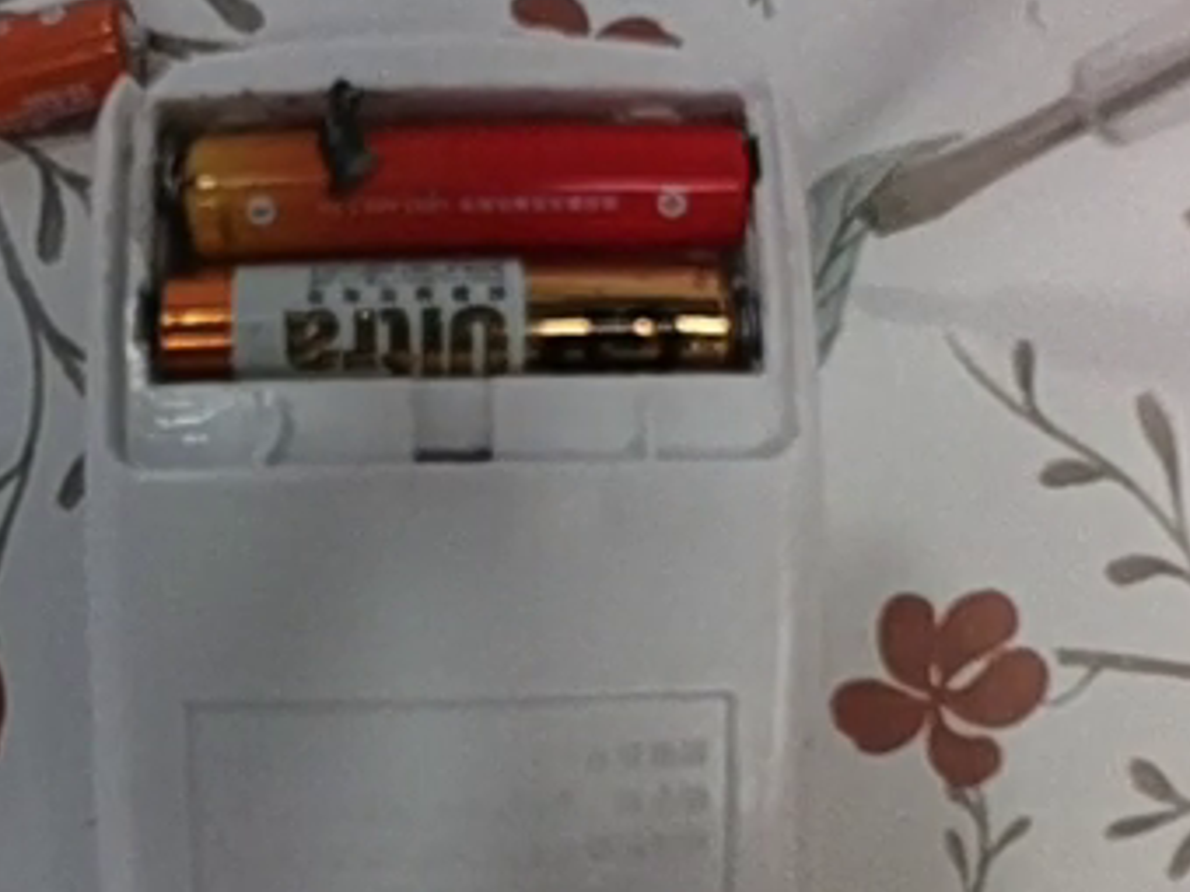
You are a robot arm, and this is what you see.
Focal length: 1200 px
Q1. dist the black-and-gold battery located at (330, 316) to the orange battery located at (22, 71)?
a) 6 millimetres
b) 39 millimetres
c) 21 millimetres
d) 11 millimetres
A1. b

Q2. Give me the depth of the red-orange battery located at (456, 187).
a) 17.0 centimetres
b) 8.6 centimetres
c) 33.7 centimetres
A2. b

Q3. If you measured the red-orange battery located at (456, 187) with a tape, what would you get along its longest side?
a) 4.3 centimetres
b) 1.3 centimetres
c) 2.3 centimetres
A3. a

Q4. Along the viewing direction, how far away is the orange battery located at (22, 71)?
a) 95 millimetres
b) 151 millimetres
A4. a

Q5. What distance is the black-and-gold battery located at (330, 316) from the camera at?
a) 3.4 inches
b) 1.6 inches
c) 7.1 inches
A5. a

